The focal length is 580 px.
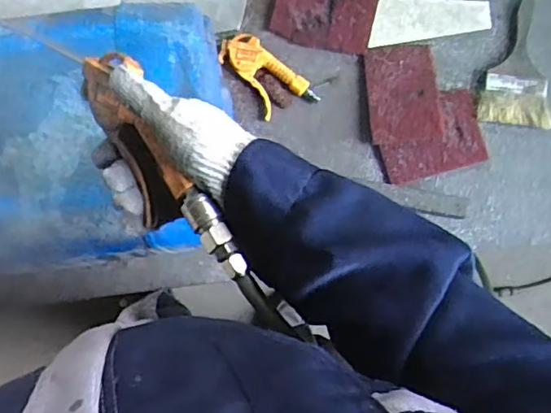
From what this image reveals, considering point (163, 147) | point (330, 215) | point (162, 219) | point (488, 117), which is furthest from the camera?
point (488, 117)

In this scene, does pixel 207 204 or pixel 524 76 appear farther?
pixel 524 76

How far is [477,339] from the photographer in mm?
306

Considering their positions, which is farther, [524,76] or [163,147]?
[524,76]

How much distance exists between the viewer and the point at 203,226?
39.6 cm

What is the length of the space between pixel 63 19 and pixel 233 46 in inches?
10.85

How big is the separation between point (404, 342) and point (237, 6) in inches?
27.58

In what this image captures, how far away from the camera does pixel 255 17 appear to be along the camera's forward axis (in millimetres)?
903

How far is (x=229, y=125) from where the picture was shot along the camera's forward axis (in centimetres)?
39.3

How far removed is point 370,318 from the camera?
0.334 meters

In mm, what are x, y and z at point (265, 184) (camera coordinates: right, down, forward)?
(-6, -14, 368)

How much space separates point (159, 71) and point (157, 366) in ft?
1.420

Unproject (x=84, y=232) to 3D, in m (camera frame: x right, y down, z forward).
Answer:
(-0.210, 0.028, 0.637)

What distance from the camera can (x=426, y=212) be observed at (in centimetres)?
85.5

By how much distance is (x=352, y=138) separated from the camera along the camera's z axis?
88.0cm

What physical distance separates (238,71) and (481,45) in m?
0.383

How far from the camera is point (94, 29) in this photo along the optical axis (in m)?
0.656

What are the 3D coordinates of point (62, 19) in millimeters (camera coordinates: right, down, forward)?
(-243, -213, 661)

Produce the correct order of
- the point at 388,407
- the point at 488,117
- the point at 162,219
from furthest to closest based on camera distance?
the point at 488,117, the point at 162,219, the point at 388,407

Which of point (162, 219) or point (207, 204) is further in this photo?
point (162, 219)

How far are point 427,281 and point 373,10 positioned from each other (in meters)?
0.668

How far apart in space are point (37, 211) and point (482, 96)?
0.653 meters

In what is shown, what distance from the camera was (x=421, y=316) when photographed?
0.315m
